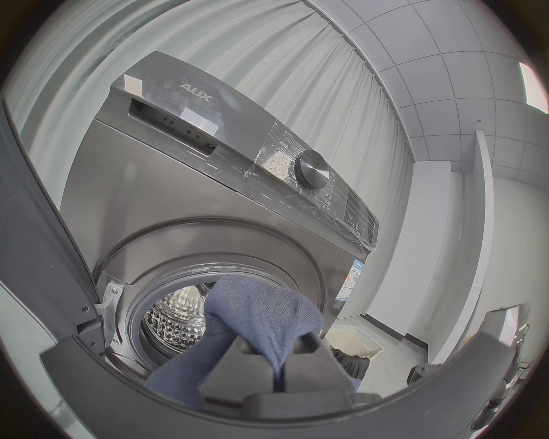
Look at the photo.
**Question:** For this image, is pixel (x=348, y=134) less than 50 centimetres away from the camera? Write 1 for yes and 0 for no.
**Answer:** 0

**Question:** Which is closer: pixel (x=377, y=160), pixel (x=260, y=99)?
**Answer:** pixel (x=260, y=99)

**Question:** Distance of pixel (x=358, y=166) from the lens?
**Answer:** 111.5 centimetres

